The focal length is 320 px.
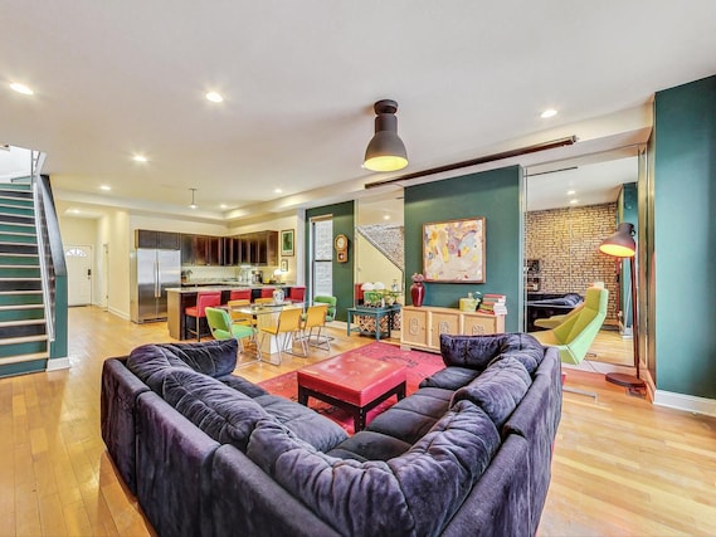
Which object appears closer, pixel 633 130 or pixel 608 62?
pixel 608 62

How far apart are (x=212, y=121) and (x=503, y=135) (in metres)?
3.37

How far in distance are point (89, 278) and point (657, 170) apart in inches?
513

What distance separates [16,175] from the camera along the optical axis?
633 cm

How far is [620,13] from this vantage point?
2045 mm

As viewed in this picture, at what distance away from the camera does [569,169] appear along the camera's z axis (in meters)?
4.36

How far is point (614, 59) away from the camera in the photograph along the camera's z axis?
99.0 inches

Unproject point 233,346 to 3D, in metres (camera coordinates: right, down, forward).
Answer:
(-1.06, 0.66, 2.69)

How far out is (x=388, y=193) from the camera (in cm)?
603

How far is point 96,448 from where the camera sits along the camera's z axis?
7.54ft

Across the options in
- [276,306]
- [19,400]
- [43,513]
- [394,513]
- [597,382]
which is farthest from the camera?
[276,306]

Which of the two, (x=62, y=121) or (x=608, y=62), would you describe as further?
(x=62, y=121)

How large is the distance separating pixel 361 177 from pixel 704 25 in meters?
4.12

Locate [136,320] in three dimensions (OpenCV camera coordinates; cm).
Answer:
(-505, 117, 716)

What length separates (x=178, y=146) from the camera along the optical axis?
4124mm

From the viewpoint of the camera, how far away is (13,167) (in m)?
6.54

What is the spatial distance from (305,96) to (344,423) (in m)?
2.91

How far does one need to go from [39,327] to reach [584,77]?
6687 mm

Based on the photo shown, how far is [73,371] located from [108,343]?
60.5 inches

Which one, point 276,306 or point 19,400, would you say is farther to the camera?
point 276,306

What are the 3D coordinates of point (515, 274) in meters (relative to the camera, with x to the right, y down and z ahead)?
(2.17, 0.09, 4.46)

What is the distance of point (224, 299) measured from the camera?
19.6 feet

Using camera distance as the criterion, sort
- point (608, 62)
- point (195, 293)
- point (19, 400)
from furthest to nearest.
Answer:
point (195, 293), point (19, 400), point (608, 62)
